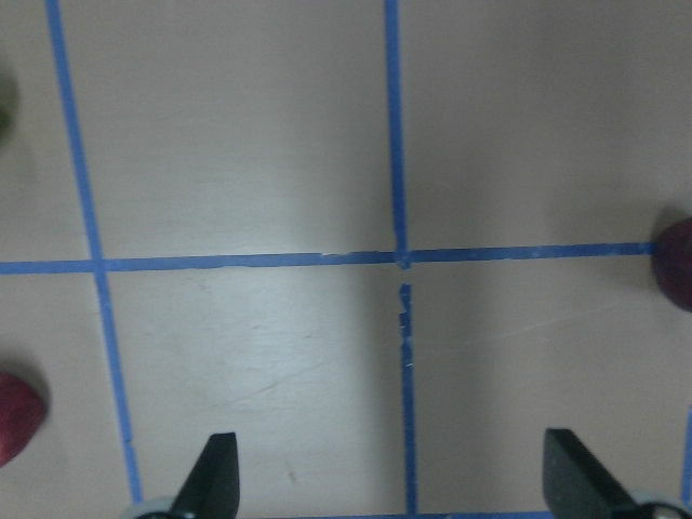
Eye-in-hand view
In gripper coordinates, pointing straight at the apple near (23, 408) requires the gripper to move down.
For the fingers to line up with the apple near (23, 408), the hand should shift 27.1 cm to the left.
